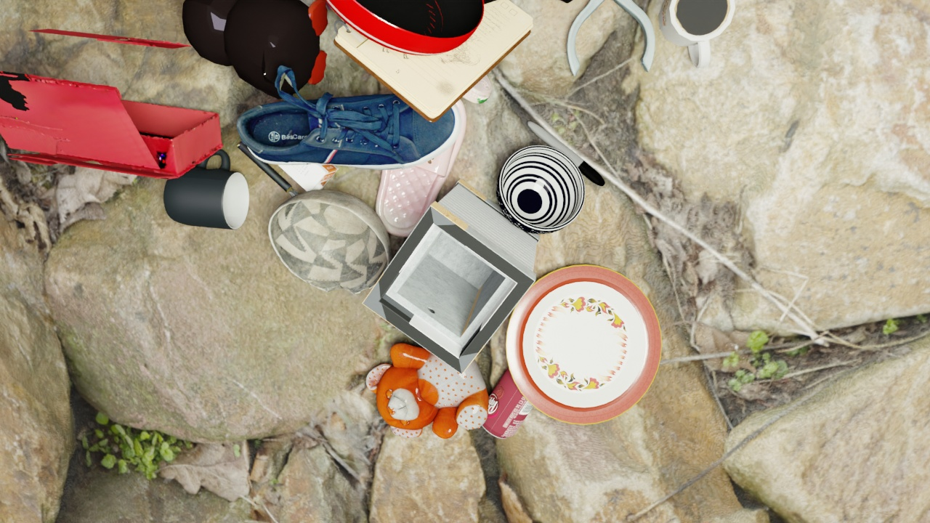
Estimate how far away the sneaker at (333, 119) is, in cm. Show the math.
Edges: (249, 109), (439, 154)
Physical span across the line of sight ≈ 25.1 cm
Span in pixels = √((439 - 249)² + (154 - 109)²) = 195 px
Focal length ≈ 670 px
Depth = focal length · physical span / span in pixels = 670 · 25.1 / 195 = 86.2 cm
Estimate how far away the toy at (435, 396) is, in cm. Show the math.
Edges: (366, 387), (486, 387)
Physical span across the line of sight ≈ 18.1 cm
Span in pixels = 486 - 366 = 120 px
Depth = focal length · physical span / span in pixels = 670 · 18.1 / 120 = 101.1 cm
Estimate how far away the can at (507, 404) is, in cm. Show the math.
Edges: (516, 385), (485, 430)
Physical span across the line of sight ≈ 8.2 cm
Span in pixels = √((516 - 485)² + (430 - 385)²) = 55 px
Depth = focal length · physical span / span in pixels = 670 · 8.2 / 55 = 99.9 cm
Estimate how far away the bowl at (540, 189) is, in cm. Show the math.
Edges: (540, 145), (540, 233)
Physical span across the line of sight ≈ 12.2 cm
Span in pixels = 233 - 145 = 88 px
Depth = focal length · physical span / span in pixels = 670 · 12.2 / 88 = 92.9 cm
